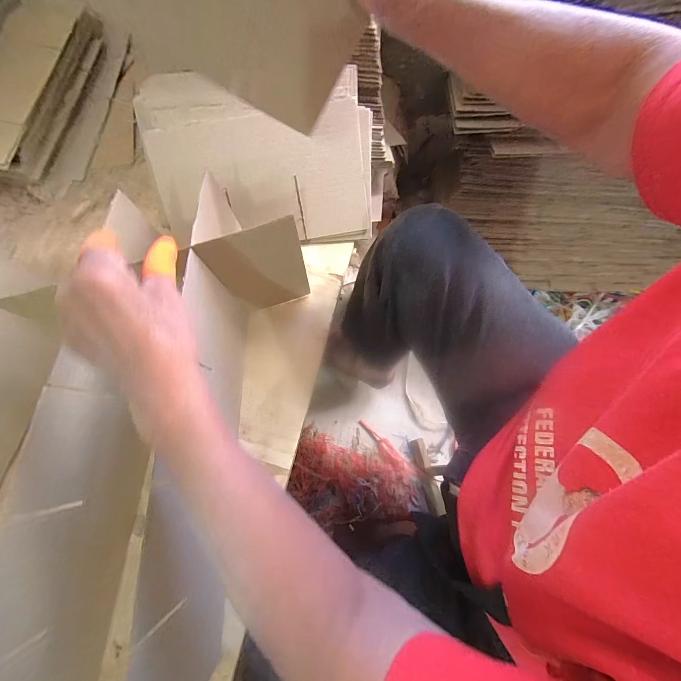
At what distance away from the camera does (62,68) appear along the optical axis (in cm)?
59.9

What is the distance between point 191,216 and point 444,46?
43.7 cm

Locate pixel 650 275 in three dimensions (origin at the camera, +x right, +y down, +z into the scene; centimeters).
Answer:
(83.8, -17.5, 83.8)

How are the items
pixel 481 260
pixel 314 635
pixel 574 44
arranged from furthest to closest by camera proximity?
pixel 481 260 → pixel 574 44 → pixel 314 635

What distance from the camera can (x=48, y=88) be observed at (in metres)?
0.592

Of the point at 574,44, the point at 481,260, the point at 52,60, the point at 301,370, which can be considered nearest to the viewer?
the point at 574,44

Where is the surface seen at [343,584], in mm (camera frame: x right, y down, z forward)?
(2, 177, 225)

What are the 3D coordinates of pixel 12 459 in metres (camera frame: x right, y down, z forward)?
(-0.492, 0.178, 0.465)

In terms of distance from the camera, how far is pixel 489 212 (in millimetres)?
803

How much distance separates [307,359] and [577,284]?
33.71 inches

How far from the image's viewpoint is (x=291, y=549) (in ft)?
0.753

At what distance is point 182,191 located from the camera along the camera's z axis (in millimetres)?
520

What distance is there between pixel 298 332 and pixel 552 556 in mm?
415

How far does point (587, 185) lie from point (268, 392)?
2.795ft

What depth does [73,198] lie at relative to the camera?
1.983 feet

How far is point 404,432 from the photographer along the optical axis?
839 mm

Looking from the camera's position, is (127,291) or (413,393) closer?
(127,291)

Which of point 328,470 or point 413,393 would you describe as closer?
point 328,470

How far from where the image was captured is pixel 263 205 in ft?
1.759

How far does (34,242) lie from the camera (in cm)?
57.9

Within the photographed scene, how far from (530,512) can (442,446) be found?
0.647m

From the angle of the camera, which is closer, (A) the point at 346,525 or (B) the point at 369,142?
(B) the point at 369,142

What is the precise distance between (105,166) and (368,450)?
2.850 ft
